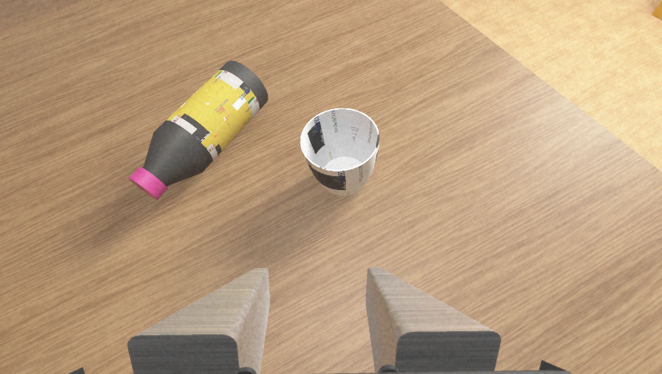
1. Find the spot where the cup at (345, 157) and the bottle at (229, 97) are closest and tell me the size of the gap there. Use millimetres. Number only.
80
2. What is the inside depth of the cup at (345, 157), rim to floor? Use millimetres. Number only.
55
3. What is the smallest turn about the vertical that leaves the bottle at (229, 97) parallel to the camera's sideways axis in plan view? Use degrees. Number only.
58
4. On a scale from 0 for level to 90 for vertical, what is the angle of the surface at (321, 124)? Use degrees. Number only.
86
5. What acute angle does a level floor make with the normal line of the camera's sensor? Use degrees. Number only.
59
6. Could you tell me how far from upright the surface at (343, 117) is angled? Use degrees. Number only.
3
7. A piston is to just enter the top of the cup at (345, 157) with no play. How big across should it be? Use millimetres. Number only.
61
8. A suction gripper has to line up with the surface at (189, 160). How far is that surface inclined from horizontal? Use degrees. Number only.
71
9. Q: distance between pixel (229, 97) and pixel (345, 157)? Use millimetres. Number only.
121
